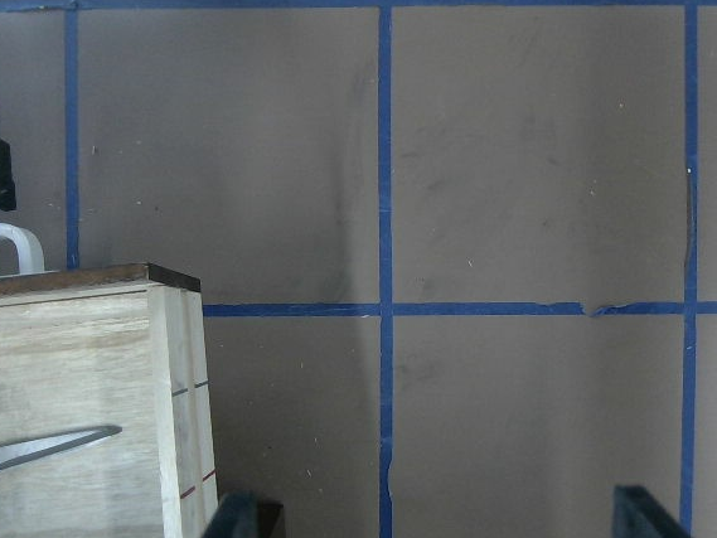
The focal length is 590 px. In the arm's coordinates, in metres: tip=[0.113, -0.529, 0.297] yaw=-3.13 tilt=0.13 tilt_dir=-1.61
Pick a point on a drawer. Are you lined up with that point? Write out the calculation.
Drawer: at (96, 402)
Spot straight below the gripper: (403, 374)
Error right in the picture: about -0.183 m
Error up in the picture: about 0.000 m
Picture right, in the arm's axes = (cos(yaw), sin(yaw)) = (cos(-3.13), sin(-3.13)) = (-1.000, -0.012)
Picture up, in the arm's axes = (-sin(yaw), cos(yaw)) = (0.012, -1.000)
Move = error right * picture right + error up * picture up = -0.183 * (-1.000, -0.012) + 0.000 * (0.012, -1.000) = (0.183, 0.002) m
Goal = tip + move = (0.113, -0.529) + (0.183, 0.002) = (0.296, -0.527) m
Length of the move = sqrt(0.183^2 + 0.002^2) = 0.183 m
Lined up (within 0.02 m)? 0.183 >= 0.02, so no
